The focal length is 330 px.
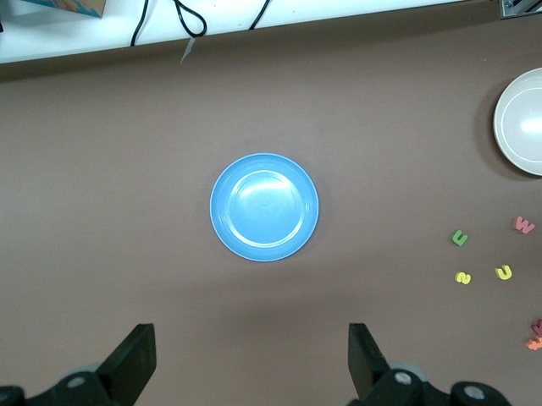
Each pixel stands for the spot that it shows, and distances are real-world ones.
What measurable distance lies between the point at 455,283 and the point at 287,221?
0.340 metres

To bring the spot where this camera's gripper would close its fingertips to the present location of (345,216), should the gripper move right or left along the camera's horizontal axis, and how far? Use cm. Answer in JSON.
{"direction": "right", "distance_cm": 14.4}

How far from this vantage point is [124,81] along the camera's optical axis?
0.616 meters

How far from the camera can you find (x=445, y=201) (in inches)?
24.23

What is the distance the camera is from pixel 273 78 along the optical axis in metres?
0.615

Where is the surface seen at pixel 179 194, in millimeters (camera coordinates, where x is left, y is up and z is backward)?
(176, 24, -618)

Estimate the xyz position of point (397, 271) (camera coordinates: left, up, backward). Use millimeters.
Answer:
(-234, -121, -617)

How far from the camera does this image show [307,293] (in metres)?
0.618

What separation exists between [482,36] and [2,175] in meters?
0.944

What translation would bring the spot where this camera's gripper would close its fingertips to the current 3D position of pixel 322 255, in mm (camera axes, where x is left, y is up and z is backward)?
(-102, -28, -453)

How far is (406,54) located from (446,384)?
631 mm

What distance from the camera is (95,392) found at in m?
0.097

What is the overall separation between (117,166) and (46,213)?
16.4 cm

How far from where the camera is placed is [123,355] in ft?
0.395

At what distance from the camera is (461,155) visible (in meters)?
0.614

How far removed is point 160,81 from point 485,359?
2.660ft

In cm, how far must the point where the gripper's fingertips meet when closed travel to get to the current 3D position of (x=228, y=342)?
50.2

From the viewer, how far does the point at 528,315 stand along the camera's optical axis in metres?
0.617

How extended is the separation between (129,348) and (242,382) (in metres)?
0.569

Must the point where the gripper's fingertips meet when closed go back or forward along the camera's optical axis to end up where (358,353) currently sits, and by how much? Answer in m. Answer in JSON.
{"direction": "back", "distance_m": 0.033}

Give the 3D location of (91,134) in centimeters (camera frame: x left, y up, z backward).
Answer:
(34.4, 13.8, -61.7)

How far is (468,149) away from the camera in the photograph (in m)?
0.614
